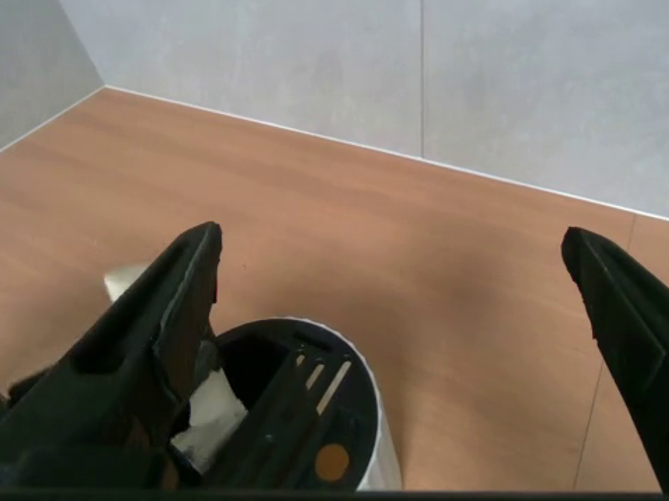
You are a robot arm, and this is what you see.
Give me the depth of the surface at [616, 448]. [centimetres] 40.8 centimetres
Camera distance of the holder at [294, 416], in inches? 10.6 inches
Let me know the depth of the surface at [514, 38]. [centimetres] 52.5 centimetres
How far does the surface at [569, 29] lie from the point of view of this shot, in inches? 19.1 inches
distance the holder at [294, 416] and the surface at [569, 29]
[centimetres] 49.5 centimetres
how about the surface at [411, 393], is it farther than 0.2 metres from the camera yes
